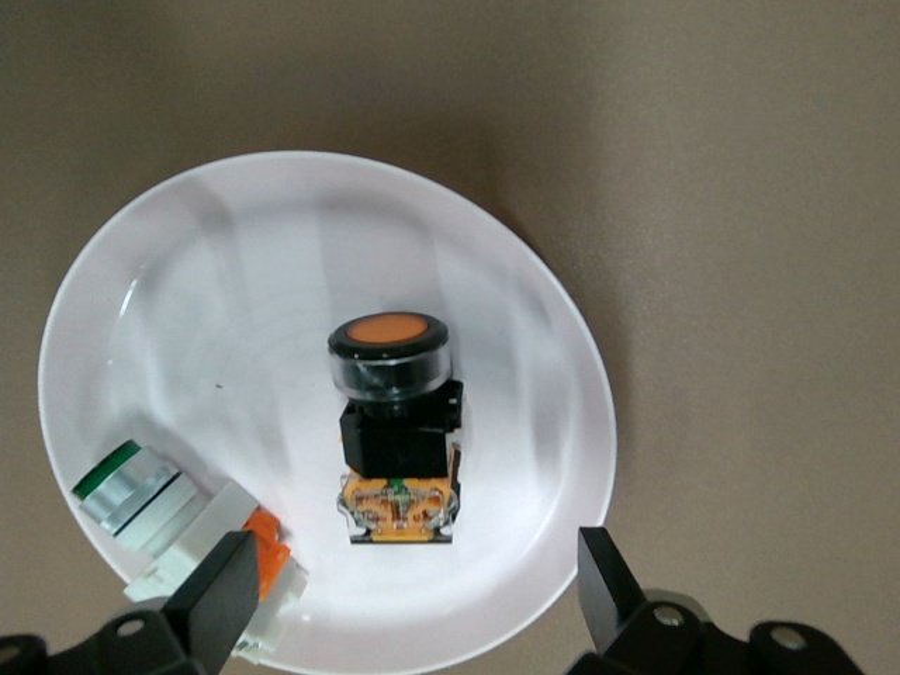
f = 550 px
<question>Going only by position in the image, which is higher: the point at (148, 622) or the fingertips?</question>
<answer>The fingertips are higher in the image.</answer>
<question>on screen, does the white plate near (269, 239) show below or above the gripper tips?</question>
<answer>In the picture, the white plate near (269, 239) is above the gripper tips.</answer>
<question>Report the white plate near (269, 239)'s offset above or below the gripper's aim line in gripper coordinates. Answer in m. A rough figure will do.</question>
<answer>You'd move 0.09 metres up.</answer>
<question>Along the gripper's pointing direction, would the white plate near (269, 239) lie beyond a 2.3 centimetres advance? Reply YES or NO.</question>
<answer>NO.</answer>
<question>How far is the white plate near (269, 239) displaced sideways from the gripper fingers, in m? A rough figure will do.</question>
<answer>That's 0.05 metres to the left.</answer>
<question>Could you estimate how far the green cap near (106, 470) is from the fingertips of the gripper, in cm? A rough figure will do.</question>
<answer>The gap is 10 centimetres.</answer>
